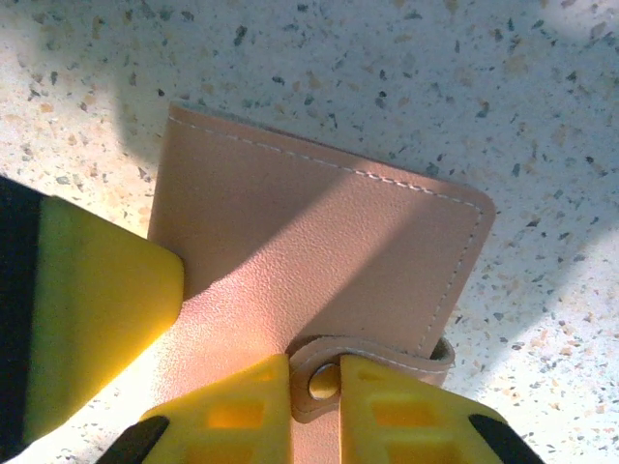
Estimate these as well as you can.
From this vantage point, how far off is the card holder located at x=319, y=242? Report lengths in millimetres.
The camera is 83 mm from the card holder located at x=319, y=242.
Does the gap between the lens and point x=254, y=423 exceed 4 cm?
yep
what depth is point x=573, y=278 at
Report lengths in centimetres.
It's roughly 10.3 cm from the lens.
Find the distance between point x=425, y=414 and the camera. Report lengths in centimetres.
About 6.9 cm.
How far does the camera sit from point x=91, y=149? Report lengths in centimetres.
Its depth is about 9.5 cm.
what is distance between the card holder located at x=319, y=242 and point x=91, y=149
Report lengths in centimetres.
Best guess: 6.4 cm.
